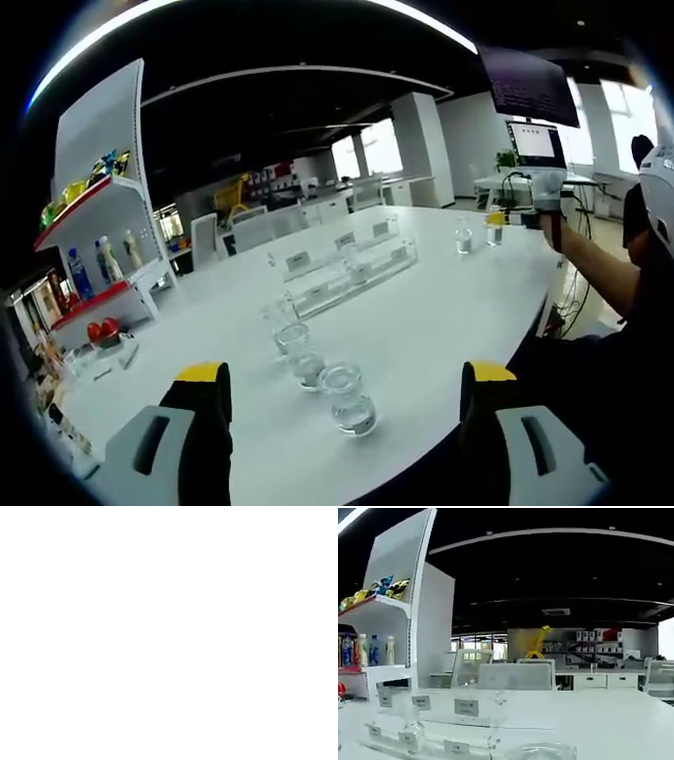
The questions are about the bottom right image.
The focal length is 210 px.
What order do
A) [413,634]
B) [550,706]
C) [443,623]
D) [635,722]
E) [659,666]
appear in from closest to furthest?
[635,722]
[550,706]
[413,634]
[659,666]
[443,623]

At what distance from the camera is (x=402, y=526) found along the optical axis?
1.401 meters

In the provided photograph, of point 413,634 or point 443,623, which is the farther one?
point 443,623

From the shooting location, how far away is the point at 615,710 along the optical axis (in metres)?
0.600

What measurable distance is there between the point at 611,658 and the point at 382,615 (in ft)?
15.996

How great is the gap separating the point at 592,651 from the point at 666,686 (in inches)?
114.30

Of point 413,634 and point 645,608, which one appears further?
point 645,608

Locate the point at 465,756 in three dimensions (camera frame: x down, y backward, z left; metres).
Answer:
(0.194, -0.289, 0.074)

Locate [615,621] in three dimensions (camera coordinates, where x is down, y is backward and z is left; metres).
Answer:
(-0.406, -4.715, -2.742)

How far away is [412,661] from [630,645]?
16.725 ft

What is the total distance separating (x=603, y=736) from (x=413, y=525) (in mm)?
1759

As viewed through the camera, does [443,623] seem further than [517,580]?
No

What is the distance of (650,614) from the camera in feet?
14.479

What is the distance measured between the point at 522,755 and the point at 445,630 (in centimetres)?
377.8

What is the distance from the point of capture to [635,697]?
2.553ft

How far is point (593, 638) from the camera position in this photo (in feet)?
15.840

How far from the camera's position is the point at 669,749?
25.8 centimetres

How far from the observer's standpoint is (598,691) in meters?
1.000

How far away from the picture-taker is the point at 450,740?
310 mm

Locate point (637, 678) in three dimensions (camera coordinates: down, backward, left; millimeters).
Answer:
(480, -2059, -1559)

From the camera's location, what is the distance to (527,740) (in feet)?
1.349

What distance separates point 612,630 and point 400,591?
4.862 meters

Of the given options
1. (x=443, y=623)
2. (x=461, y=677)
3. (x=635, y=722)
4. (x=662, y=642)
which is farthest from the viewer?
(x=662, y=642)
